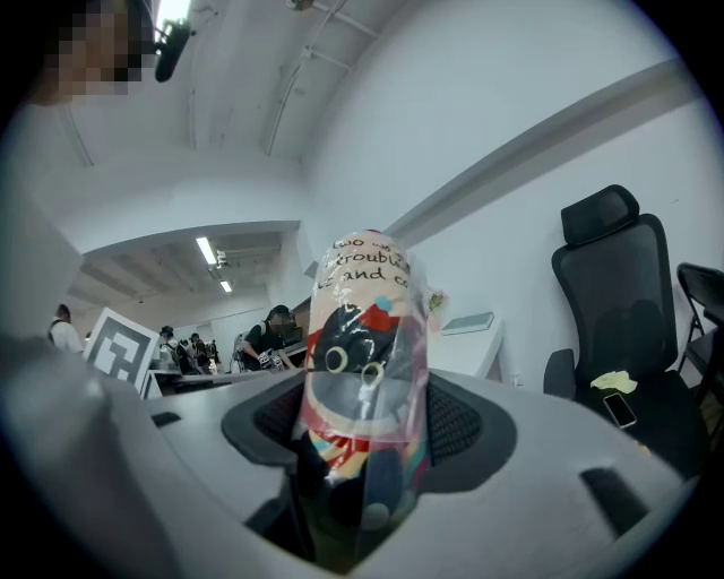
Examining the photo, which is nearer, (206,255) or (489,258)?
(489,258)

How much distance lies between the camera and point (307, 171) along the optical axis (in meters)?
1.92

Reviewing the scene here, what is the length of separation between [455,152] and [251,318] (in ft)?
22.30

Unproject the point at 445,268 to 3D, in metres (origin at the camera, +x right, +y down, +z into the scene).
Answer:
(0.511, -0.106, 0.977)

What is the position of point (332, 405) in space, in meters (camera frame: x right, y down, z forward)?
(-0.014, 0.056, 0.070)

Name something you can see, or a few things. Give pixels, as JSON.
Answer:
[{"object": "clear sleeve", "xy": [360, 329]}]

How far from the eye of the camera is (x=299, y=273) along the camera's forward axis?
2951 mm

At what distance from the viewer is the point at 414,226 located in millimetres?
1092

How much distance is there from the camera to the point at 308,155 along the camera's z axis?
1.83 m

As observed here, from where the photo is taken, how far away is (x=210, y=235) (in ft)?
4.62

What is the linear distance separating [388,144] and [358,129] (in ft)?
1.41

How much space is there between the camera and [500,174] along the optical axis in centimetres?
60.7

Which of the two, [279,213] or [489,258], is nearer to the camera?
[489,258]

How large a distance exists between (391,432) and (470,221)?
1021mm

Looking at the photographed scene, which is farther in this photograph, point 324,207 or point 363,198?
point 324,207

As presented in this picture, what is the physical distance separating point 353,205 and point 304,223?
2.403 ft

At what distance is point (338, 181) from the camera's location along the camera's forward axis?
1.41m

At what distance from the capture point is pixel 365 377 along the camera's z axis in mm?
73
